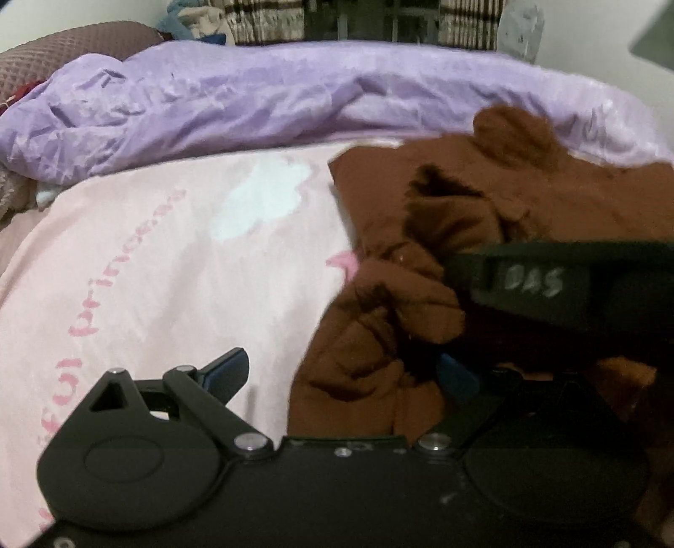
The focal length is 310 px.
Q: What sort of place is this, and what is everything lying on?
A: It looks like a bedroom, with things lying on a bed covered by a pale pink sheet with printed lettering.
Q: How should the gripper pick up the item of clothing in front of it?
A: Pinch an edge gently and lift slowly.
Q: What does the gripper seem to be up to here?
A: It seems to be handling or folding a piece of clothing.
Q: What's the range from the camera to the surface at <92, 361>? (Unit: cm)
A: approx. 17.0 cm
Q: I want to know how far the brown garment @ <581, 202> is from the camera. (Unit: cm)
A: approx. 20.5 cm
